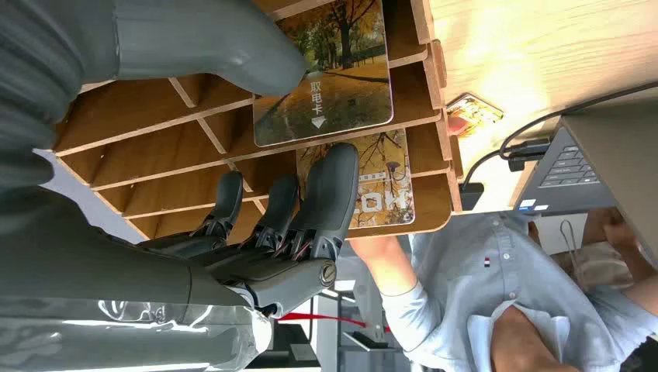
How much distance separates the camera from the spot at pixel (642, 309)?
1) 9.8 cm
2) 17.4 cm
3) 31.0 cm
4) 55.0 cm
4

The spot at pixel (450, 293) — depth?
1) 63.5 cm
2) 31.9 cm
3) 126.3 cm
1

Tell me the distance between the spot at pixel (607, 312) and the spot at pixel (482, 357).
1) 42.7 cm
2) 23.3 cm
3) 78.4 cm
2

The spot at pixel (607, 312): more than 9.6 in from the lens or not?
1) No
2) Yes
2

